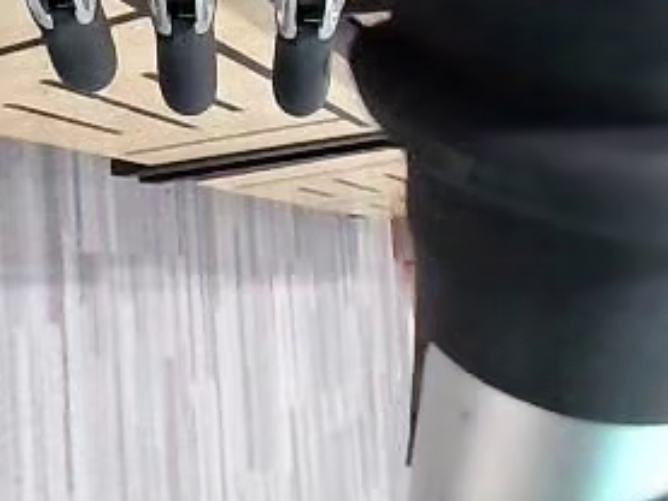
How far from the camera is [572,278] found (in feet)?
0.23

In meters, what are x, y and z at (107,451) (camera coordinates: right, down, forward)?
(-0.345, 0.305, 1.073)

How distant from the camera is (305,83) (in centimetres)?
17.2

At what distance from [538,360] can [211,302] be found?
1.35m

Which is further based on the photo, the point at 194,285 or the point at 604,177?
the point at 194,285

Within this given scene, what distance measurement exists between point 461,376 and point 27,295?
0.97m

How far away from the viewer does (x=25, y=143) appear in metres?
0.98

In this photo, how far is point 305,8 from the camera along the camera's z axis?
15.5 centimetres

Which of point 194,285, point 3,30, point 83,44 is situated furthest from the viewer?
point 194,285

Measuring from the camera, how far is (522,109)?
2.51 inches

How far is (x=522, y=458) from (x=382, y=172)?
126.2cm

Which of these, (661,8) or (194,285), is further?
(194,285)

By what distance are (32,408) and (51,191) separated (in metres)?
0.31

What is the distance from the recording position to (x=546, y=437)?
8.0 cm

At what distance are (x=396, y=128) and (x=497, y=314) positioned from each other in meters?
0.02

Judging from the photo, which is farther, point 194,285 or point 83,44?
point 194,285

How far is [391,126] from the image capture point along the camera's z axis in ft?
0.24

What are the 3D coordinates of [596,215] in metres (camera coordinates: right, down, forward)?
(0.022, -0.003, 0.066)

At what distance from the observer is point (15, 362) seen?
924 millimetres

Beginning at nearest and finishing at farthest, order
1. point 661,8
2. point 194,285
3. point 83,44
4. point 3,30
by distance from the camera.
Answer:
point 661,8 → point 83,44 → point 3,30 → point 194,285

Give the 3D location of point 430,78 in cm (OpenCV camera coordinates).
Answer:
(0.8, -1.5, 6.7)

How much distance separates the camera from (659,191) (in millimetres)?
63
